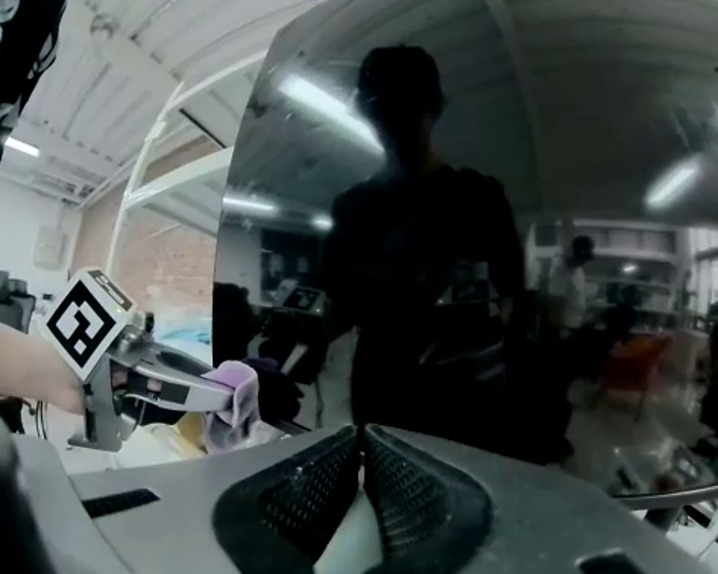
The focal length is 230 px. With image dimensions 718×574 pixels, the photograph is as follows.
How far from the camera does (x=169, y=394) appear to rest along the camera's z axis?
0.155 m

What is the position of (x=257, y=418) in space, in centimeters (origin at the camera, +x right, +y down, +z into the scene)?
(-11.0, 13.9, 21.0)

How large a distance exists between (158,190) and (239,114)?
44.4 centimetres

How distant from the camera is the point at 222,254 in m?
0.264

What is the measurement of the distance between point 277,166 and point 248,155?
0.223ft

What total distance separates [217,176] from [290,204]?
0.397m

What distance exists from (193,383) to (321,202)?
0.200 metres

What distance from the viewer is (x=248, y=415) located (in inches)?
8.12

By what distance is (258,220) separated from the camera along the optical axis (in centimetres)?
23.6

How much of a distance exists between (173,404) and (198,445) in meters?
0.314

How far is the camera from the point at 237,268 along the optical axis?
24.9 cm

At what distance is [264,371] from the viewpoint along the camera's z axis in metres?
0.226

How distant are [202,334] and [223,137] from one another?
0.859 meters

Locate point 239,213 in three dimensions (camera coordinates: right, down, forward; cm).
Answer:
(-14.2, -9.0, 25.2)

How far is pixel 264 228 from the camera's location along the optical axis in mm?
231

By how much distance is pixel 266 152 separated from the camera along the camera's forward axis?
0.240 metres

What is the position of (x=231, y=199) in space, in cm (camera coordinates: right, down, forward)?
(-16.0, -11.3, 26.2)

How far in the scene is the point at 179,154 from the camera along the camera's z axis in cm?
135.9
